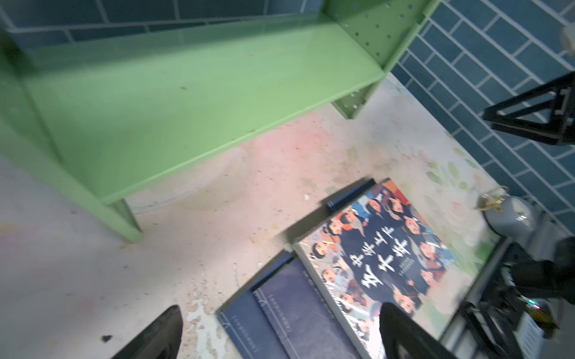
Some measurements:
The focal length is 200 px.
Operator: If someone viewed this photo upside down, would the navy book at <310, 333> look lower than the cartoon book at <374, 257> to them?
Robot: no
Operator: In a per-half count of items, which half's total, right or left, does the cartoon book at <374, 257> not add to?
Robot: left
